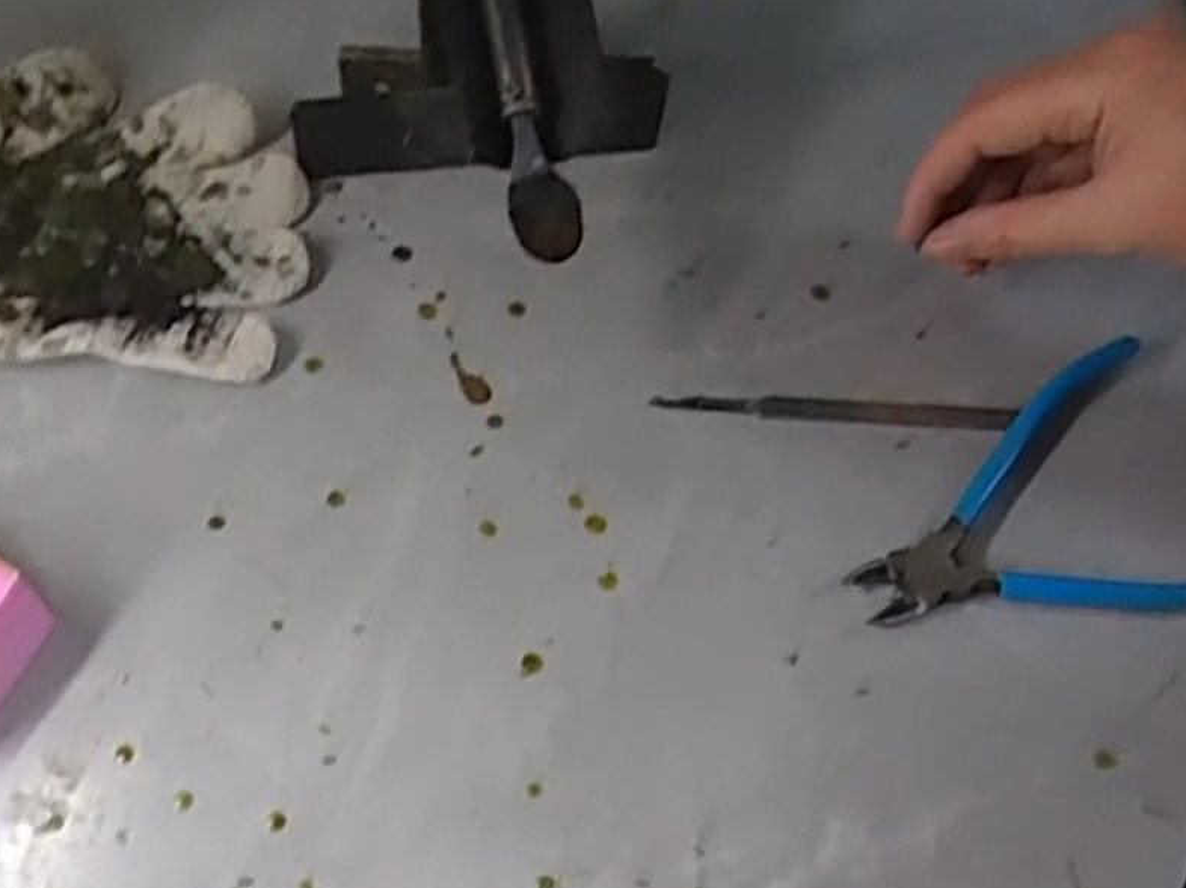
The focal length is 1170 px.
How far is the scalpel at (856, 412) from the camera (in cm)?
43.3
